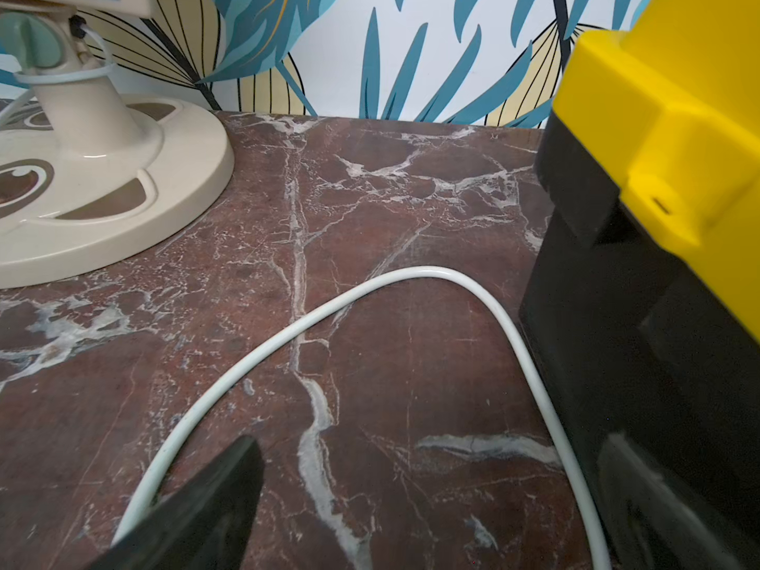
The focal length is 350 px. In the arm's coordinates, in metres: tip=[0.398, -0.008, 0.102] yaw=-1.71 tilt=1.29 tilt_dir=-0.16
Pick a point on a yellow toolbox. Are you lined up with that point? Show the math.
Yellow toolbox: at (752, 161)
Where the gripper would land if it went straight down: (415, 534)
Offset right in the image: about 0.066 m
Offset up in the image: about 0.035 m
Image right, in the arm's axes = (cos(yaw), sin(yaw)) = (cos(-1.71), sin(-1.71)) = (-0.139, -0.990)
Image up, in the arm's axes = (-sin(yaw), cos(yaw)) = (0.990, -0.139)
Move = offset right * image right + offset up * image up = 0.066 * (-0.139, -0.990) + 0.035 * (0.990, -0.139) = (0.025, -0.070) m
New position = tip + move = (0.398, -0.008) + (0.025, -0.070) = (0.423, -0.078) m
Length of the move = sqrt(0.025^2 + (-0.070)^2) = 0.074 m
Lined up (within 0.02 m)? 0.074 >= 0.02, so no
